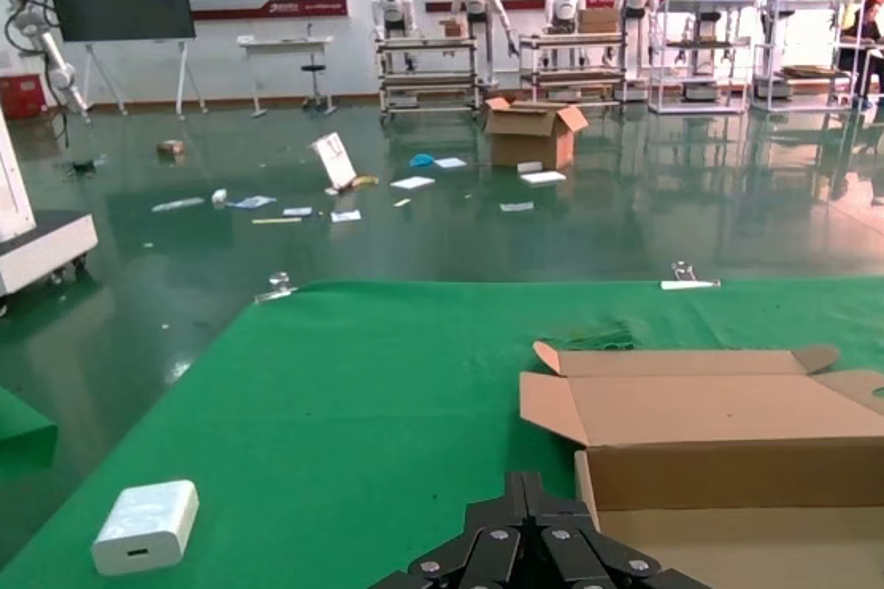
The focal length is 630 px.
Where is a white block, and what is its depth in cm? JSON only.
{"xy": [145, 524], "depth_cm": 42.1}
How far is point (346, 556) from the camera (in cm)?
43.3
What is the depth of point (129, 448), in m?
0.55
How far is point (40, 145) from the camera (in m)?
4.76
